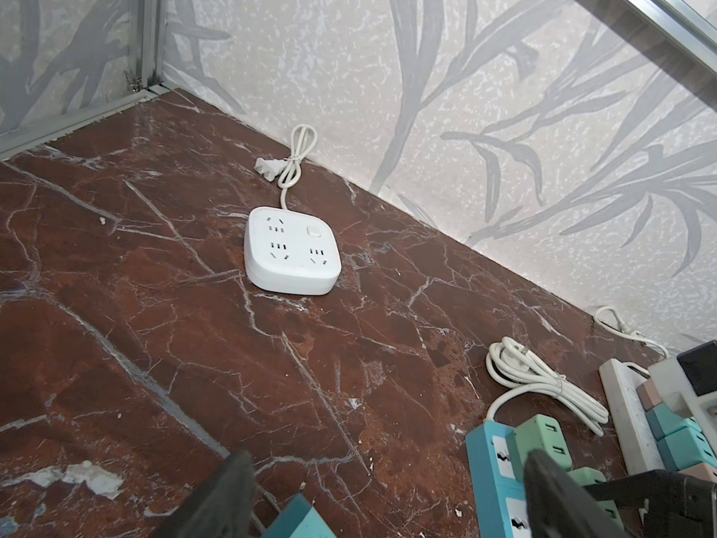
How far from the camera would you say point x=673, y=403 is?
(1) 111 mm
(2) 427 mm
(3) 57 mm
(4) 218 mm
4
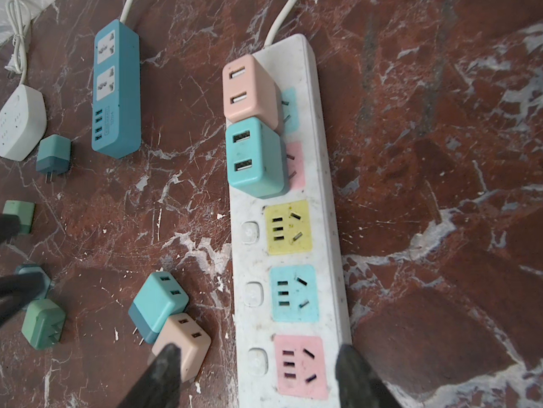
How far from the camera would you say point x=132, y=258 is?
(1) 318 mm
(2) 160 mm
1
